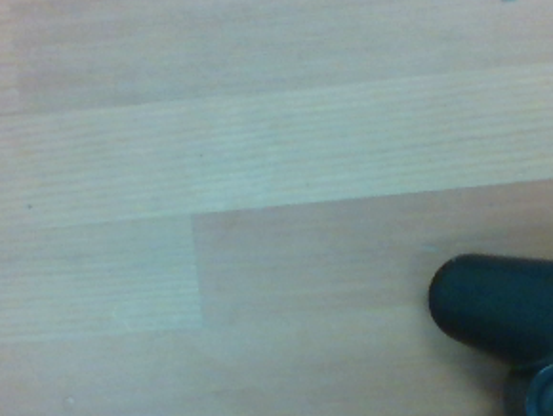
(1) depth from camera for point (x=241, y=165)
Round it. Don't use digits.
Solution: Forty-four centimetres.
(2) I'd like the distance from the camera to point (x=426, y=216). Round it. Don't use digits.
Solution: Forty-three centimetres.
(3) From where this photo was taken, how far away is point (x=336, y=33)? Round it. Don't use digits.
Solution: Forty-four centimetres.
(4) Point (x=550, y=340) — depth? Round it. Don't use digits.
Solution: Thirty-eight centimetres.
(5) Measure point (x=306, y=52) to point (x=491, y=207), straight line. Round it. Don't use digits.
Solution: Nine centimetres.
(6) How far into the scene is point (x=306, y=52), counting from the camera? Round it. Don't use digits.
Solution: Forty-four centimetres.
(7) Guess how far point (x=491, y=207) is from the lens. Round it. Don't use digits.
Solution: Forty-three centimetres.
